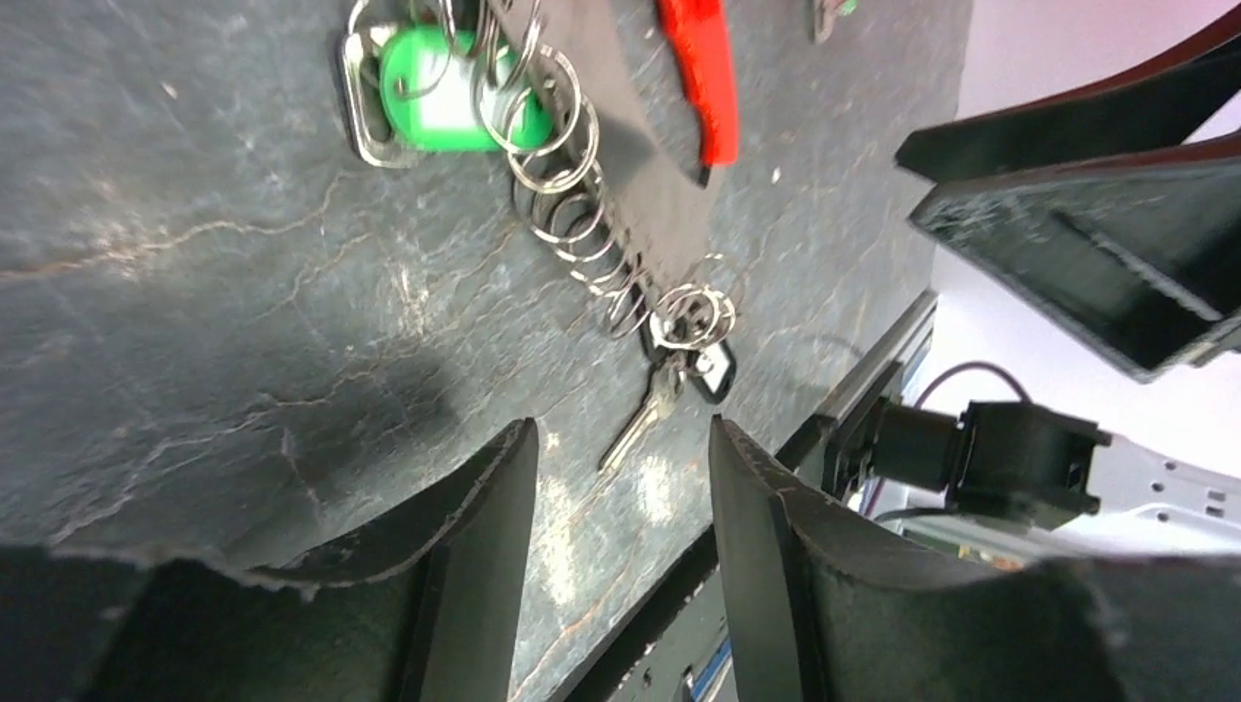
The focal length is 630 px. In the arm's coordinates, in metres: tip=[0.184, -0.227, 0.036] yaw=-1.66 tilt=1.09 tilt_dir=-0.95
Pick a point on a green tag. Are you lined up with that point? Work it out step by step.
Green tag: at (432, 117)
Going straight down, the gripper lands at: (525, 406)
Offset right in the image ≈ -0.029 m
Offset up in the image ≈ 0.069 m
Image right, in the arm's axes = (cos(yaw), sin(yaw)) = (cos(-1.66), sin(-1.66)) = (-0.089, -0.996)
Image up, in the arm's axes = (-sin(yaw), cos(yaw)) = (0.996, -0.089)
Move = offset right × image right + offset up × image up = -0.029 × (-0.089, -0.996) + 0.069 × (0.996, -0.089) = (0.071, 0.023) m
Goal = tip + move = (0.184, -0.227) + (0.071, 0.023) = (0.255, -0.204) m
Distance to move = √(0.071² + 0.023²) = 0.075 m
Lined up (within 0.02 m)? 0.075 ≥ 0.02, so no
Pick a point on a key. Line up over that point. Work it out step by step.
Key: at (665, 388)
Going straight down, the gripper lands at: (525, 406)
Offset right in the image ≈ 0.072 m
Offset up in the image ≈ -0.016 m (measured in the arm's xy plane; from this camera angle, the point appears above the landing spot)
Image right, in the arm's axes = (cos(yaw), sin(yaw)) = (cos(-1.66), sin(-1.66)) = (-0.089, -0.996)
Image up, in the arm's axes = (-sin(yaw), cos(yaw)) = (0.996, -0.089)
Move = offset right × image right + offset up × image up = 0.072 × (-0.089, -0.996) + (-0.016) × (0.996, -0.089) = (-0.022, -0.070) m
Goal = tip + move = (0.184, -0.227) + (-0.022, -0.070) = (0.162, -0.297) m
Distance to move = √((-0.022)² + (-0.070)²) = 0.073 m
Lined up before moving (within 0.02 m)? 0.073 ≥ 0.02, so no
